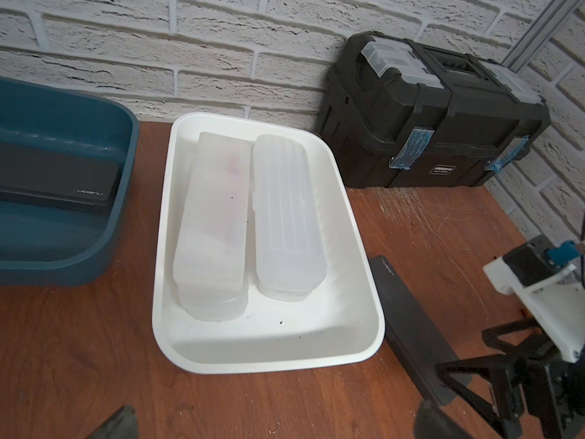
**Question:** How far must the arm move sideways so the gripper is aligned with the blue tray at (127, 124) in cm? Roughly is fine. Format: JSON Use signs: + is right.
**Answer:** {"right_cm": -21}

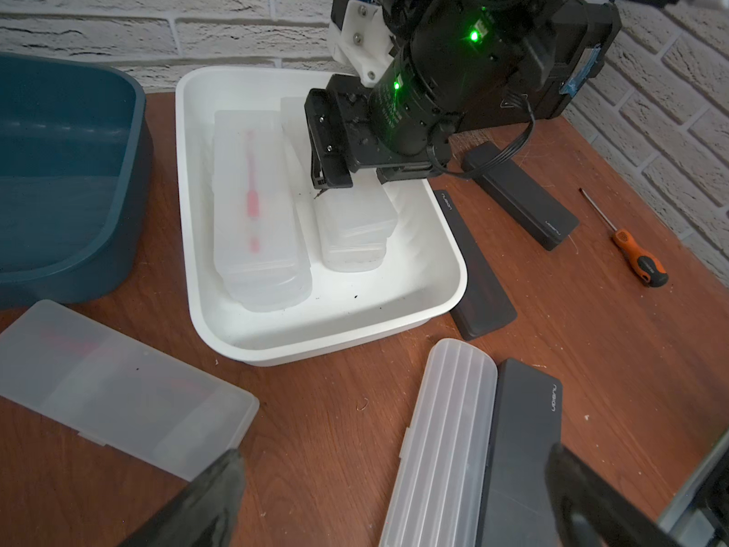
**Question:** How far must the arm move sideways so the gripper is aligned with the white storage box at (326, 345) in cm? Roughly is fine. Format: JSON Use signs: + is right.
**Answer:** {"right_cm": -6}

